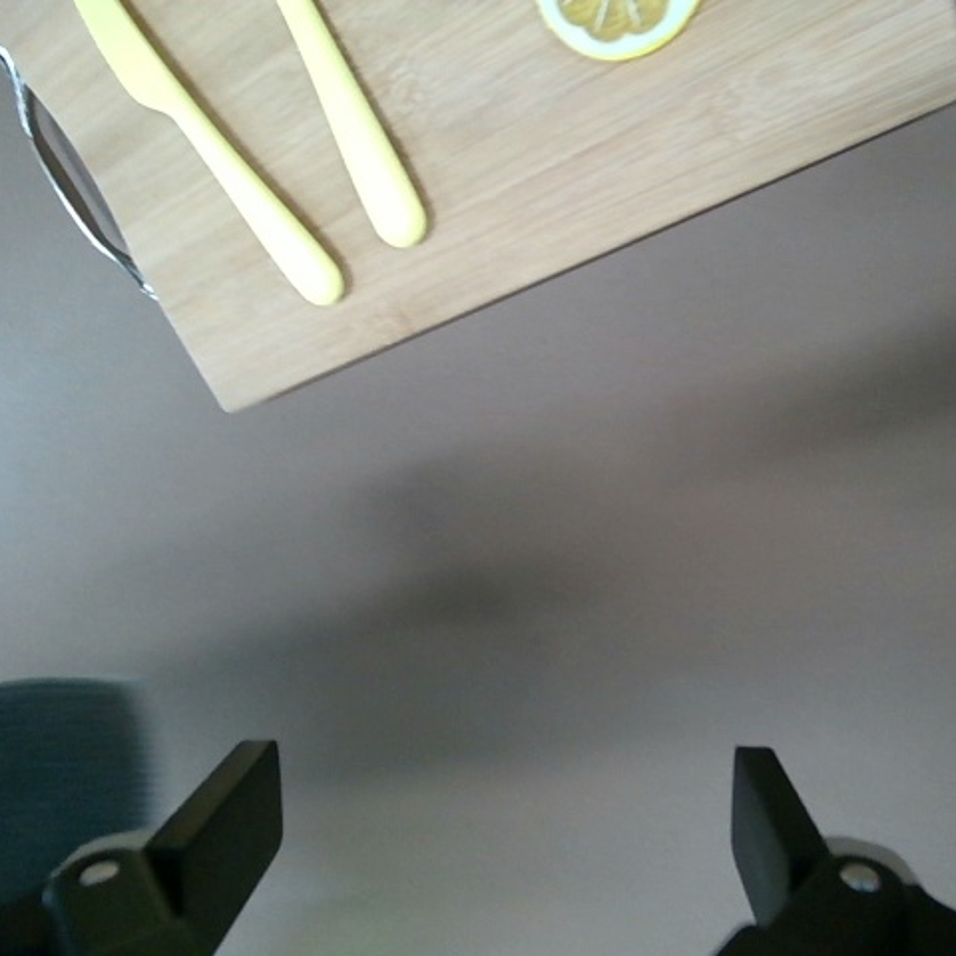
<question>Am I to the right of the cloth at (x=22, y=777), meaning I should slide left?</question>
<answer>Yes.</answer>
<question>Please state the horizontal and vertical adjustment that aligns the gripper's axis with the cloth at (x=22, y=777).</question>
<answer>0.163 m to the left and 0.045 m down.</answer>
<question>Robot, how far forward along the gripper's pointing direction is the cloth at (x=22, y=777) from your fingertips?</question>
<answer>0.078 m.</answer>
